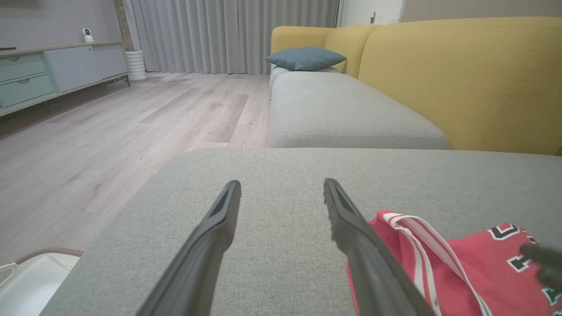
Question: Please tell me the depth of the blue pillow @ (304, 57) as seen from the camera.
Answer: 157.6cm

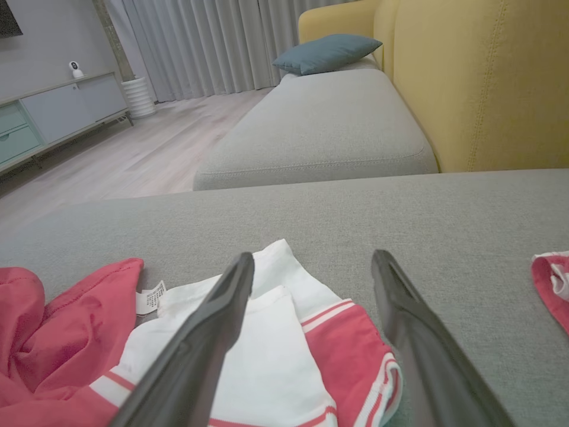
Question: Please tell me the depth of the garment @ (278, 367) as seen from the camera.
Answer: 17.7cm

